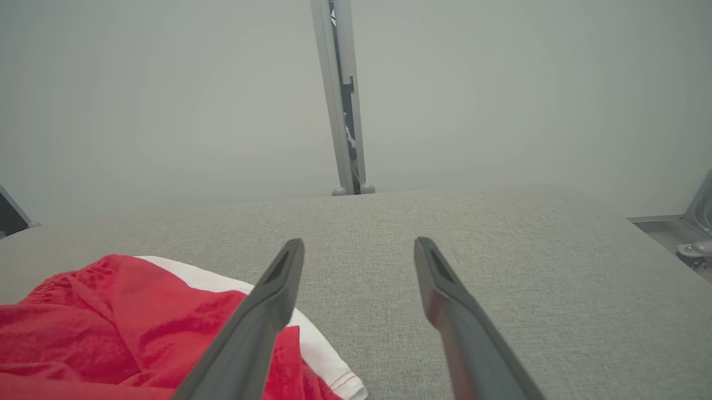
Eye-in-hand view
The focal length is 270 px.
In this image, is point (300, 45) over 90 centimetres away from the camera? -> no
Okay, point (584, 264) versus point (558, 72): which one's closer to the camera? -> point (584, 264)
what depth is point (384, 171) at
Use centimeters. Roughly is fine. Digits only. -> 73
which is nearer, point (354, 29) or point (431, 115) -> point (354, 29)
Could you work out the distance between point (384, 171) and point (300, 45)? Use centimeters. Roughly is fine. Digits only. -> 34
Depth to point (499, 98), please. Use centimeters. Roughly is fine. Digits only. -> 61
